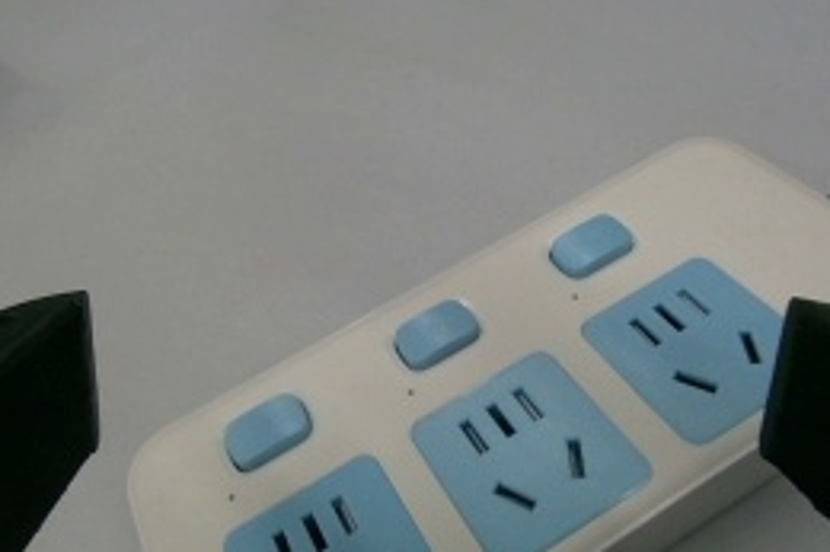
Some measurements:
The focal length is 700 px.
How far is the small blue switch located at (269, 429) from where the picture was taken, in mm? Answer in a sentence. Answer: The distance from the camera to the small blue switch located at (269, 429) is 148 mm.
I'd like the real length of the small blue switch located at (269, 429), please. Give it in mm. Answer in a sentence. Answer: Physically, the small blue switch located at (269, 429) is about 19 mm in length.
